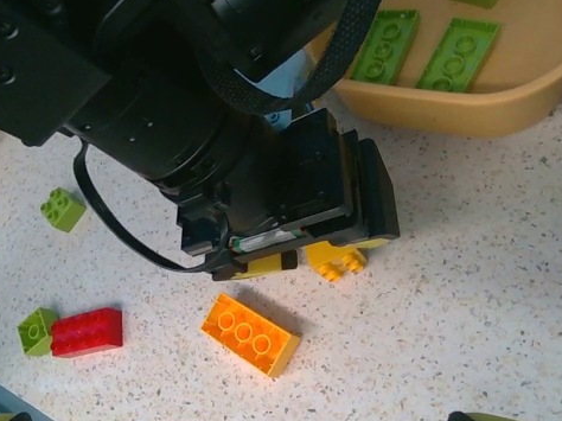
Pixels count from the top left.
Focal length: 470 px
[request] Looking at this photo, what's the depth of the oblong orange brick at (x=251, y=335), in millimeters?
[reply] 314 mm
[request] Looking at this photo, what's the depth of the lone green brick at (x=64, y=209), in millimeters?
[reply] 444 mm
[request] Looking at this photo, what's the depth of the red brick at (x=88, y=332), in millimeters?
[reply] 388 mm
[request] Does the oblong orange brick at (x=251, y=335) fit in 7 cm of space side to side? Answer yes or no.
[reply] Yes
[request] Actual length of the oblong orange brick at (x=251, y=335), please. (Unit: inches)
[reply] 2.6 in
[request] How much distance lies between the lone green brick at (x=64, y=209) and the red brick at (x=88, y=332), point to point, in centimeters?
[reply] 13.0 cm
